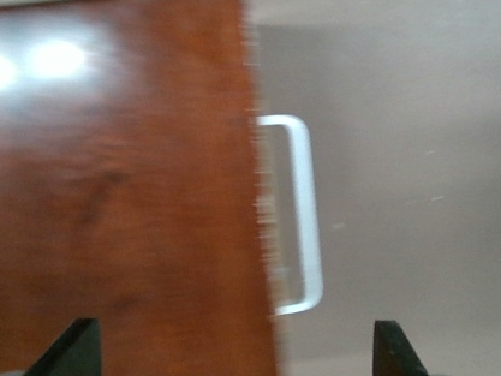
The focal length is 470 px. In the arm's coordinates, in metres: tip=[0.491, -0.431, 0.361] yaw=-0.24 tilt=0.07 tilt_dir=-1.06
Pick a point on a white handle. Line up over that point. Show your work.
White handle: pixel (294, 127)
Going straight down, the gripper lands at: (239, 230)
Gap right in the picture ≈ 0.062 m
Gap up in the picture ≈ 0.057 m
Picture right, in the arm's axes = (cos(yaw), sin(yaw)) = (cos(-0.24), sin(-0.24)) = (0.971, -0.238)
Picture up, in the arm's axes = (-sin(yaw), cos(yaw)) = (0.238, 0.971)
Move = gap right · picture right + gap up · picture up = 0.062 · (0.971, -0.238) + 0.057 · (0.238, 0.971) = (0.074, 0.041) m
New position = tip + move = (0.491, -0.431) + (0.074, 0.041) = (0.565, -0.390) m
Length of the move = √(0.074² + 0.041²) = 0.085 m
Lined up already (within 0.02 m)? 0.085 ≥ 0.02, so no
